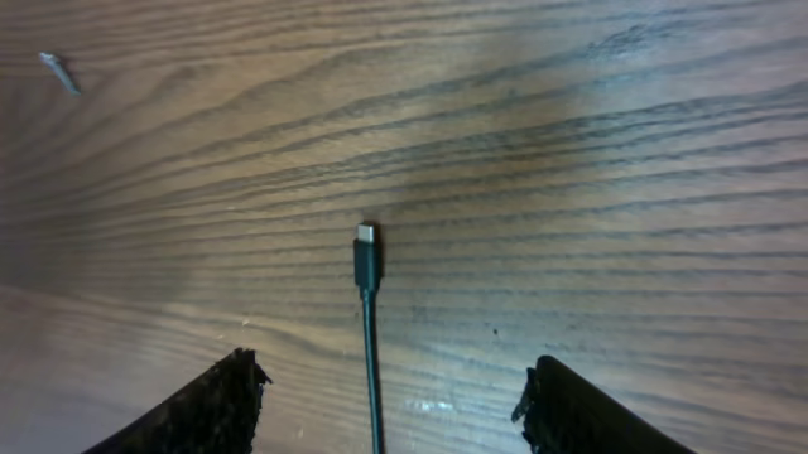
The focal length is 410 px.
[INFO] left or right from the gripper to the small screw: left
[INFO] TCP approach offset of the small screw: 14.7cm
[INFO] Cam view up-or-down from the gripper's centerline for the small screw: up
